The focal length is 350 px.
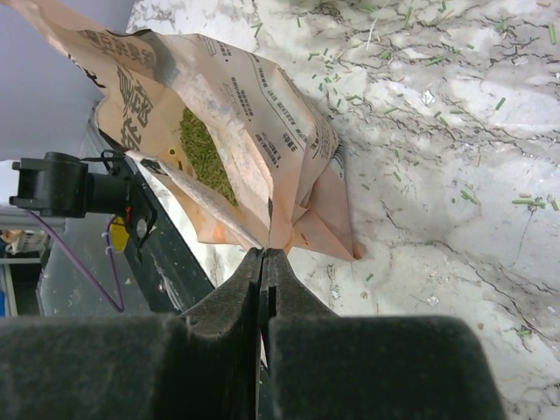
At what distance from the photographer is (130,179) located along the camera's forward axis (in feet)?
1.82

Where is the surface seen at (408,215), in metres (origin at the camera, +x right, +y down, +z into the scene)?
(0.091, 0.003, 0.247)

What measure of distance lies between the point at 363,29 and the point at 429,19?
2.16 inches

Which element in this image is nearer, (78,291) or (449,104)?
(449,104)

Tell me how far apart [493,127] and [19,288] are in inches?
115.87

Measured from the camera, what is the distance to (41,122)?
692 mm

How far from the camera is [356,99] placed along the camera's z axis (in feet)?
0.93

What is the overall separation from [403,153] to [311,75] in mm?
123

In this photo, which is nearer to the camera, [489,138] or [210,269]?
[489,138]

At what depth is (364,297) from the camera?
0.27 metres

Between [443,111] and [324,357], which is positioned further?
[443,111]

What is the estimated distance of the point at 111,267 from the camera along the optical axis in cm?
59.9

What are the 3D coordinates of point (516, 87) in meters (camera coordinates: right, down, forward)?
(0.142, -0.075, 0.206)

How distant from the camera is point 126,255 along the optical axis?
56.0 cm

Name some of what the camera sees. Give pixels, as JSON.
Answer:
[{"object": "pouch", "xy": [219, 87]}]

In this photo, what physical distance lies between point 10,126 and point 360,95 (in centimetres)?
71.2

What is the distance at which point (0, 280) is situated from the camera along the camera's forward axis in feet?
7.43

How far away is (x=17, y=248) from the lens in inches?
85.99
